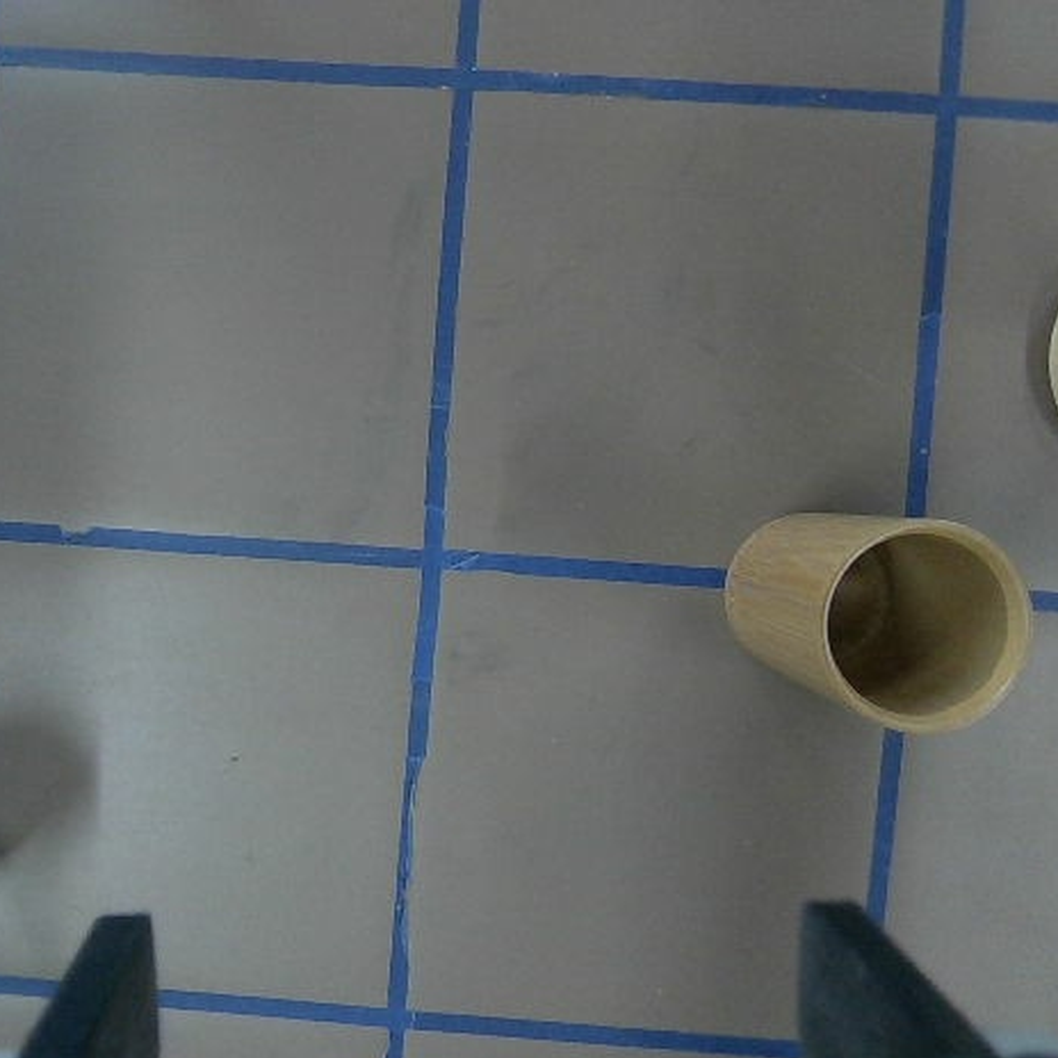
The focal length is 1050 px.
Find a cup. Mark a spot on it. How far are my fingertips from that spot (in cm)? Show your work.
Where the fingertips would meet: at (472, 936), depth ≈ 16.0 cm
Cup: at (897, 616), depth ≈ 49.9 cm
Forward = object depth − fingertip depth = 49.9 − 16.0 = 33.9 cm
Right of the fingertips ≈ 22.4 cm
Down from the fingertips ≈ -2.4 cm
Distance = √(forward² + right² + down²) = √(33.9² + 22.4² + (-2.4)²) = 40.7 cm
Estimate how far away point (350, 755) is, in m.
0.540
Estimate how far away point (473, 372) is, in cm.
52.7
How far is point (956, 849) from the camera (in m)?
0.531
